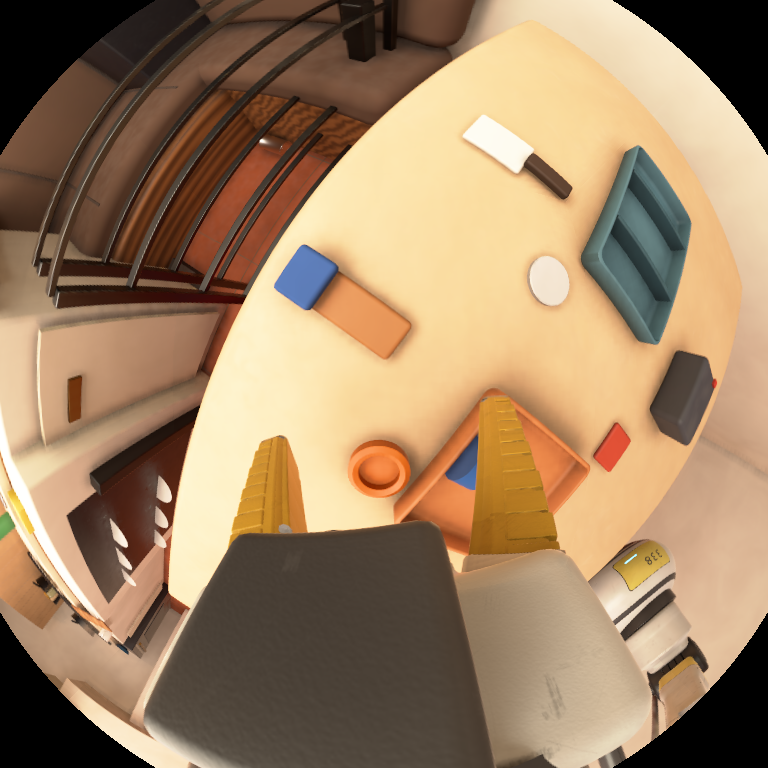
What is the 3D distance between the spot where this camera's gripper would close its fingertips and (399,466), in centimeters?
6.5

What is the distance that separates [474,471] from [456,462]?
0.025m

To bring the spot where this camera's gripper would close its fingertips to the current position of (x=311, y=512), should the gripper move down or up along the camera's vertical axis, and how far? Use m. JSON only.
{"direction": "down", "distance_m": 0.098}

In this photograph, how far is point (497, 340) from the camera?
0.206m

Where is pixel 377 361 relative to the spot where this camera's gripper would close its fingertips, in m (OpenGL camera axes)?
(-0.006, 0.051, -0.044)

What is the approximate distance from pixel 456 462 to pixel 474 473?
0.95 inches

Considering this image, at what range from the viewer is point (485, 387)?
0.707 feet

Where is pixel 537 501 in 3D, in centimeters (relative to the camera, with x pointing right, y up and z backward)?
(4.4, -3.4, -6.4)

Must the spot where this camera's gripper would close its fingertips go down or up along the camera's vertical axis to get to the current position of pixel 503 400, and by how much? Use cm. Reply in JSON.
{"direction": "up", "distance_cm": 2.4}

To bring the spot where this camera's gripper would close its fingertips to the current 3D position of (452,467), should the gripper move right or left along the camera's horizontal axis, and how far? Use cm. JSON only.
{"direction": "right", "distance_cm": 5.3}

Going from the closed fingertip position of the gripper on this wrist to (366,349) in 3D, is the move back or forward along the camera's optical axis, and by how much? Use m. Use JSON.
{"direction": "forward", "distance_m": 0.042}

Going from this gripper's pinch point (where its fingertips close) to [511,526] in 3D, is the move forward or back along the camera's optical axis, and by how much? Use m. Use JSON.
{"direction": "back", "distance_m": 0.107}

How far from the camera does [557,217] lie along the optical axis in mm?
177

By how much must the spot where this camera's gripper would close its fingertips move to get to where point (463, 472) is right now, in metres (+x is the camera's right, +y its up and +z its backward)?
(0.057, -0.031, -0.017)

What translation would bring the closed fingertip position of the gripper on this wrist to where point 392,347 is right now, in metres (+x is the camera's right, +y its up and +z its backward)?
(0.006, 0.061, -0.032)

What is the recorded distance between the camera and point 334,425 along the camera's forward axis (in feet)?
0.733

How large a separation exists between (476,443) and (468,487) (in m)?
0.035

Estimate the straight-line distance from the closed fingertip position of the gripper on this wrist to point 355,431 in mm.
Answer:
64

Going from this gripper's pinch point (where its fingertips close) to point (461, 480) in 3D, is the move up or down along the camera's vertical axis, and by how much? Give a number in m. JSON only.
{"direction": "down", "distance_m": 0.037}

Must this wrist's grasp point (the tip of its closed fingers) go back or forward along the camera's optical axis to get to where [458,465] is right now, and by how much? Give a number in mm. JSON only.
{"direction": "forward", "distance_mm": 28}
